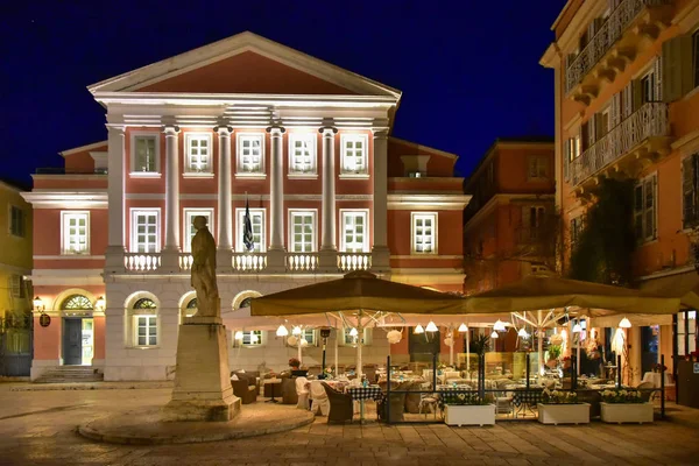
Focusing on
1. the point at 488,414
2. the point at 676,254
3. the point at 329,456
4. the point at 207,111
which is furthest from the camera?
the point at 207,111

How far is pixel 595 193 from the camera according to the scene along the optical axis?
2502 centimetres

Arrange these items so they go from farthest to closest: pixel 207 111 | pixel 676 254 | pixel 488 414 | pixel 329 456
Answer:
1. pixel 207 111
2. pixel 676 254
3. pixel 488 414
4. pixel 329 456

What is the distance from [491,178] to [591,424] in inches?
1156

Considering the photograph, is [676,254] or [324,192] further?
[324,192]

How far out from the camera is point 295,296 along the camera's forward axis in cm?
1655

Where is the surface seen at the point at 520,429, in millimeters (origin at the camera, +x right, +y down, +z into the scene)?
(3315, 3813, 15977)

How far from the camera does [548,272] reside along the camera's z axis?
33.4 m

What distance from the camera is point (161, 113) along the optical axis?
33.5m

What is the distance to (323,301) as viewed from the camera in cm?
1628

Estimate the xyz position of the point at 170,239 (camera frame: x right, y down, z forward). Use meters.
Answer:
(-7.24, 0.26, 33.28)

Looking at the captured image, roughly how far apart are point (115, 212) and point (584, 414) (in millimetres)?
22430

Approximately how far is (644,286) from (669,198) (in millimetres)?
2867

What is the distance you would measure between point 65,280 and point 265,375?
13.0m

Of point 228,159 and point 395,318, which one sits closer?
point 395,318

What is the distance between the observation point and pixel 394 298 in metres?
16.2

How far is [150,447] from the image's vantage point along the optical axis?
563 inches

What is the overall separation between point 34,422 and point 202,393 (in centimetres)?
451

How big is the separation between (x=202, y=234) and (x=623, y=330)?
12.8 meters

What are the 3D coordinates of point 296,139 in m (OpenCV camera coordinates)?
(-2.22, -3.92, 34.38)

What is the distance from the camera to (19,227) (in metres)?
39.0

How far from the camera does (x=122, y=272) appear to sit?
3294 centimetres

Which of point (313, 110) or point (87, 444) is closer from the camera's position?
point (87, 444)
